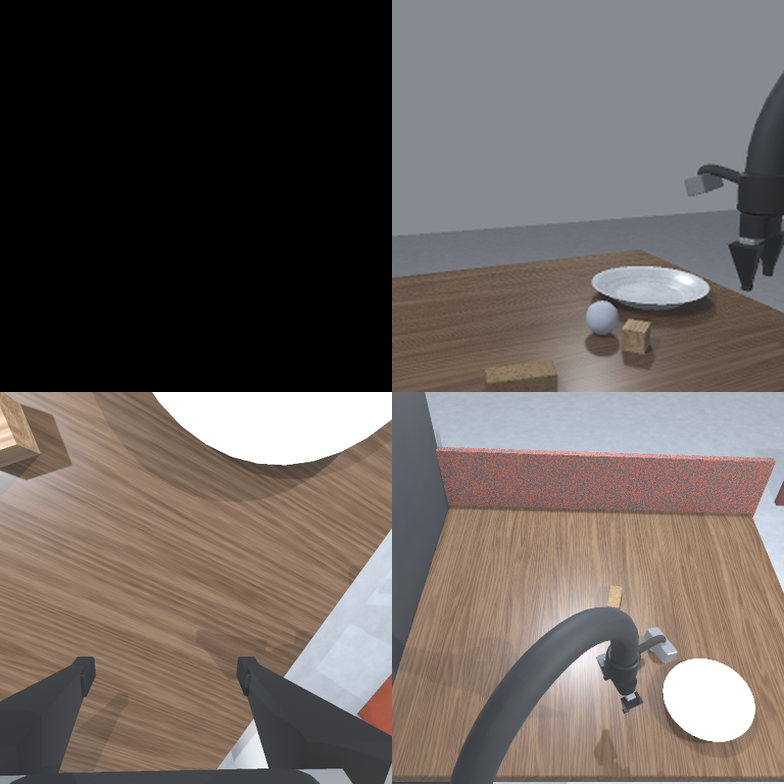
depth order pixel x=38, y=669 vs pixel x=82, y=444 - farther	Pixel x=38, y=669
pixel x=29, y=523 to pixel x=142, y=608 dist	98 mm
distance between pixel x=175, y=397 and pixel x=139, y=638	162 mm
pixel x=142, y=608 depth (from camera)	195 mm
lens-to-pixel x=139, y=638 distance	203 mm
depth order pixel x=31, y=567 vs pixel x=175, y=397 - farther	Pixel x=31, y=567
depth of pixel x=29, y=523	168 mm
